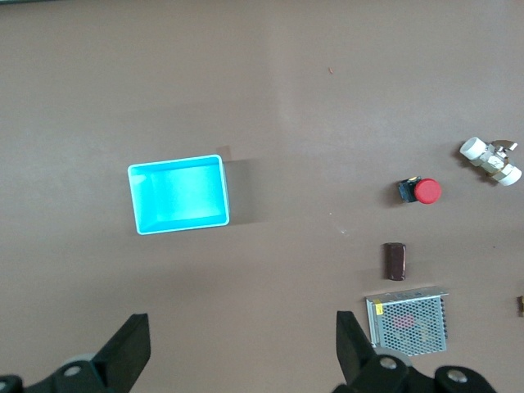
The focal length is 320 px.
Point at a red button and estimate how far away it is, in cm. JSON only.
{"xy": [428, 190], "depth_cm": 47.4}
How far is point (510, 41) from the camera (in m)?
0.528
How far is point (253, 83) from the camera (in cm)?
53.7
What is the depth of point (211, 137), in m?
0.545
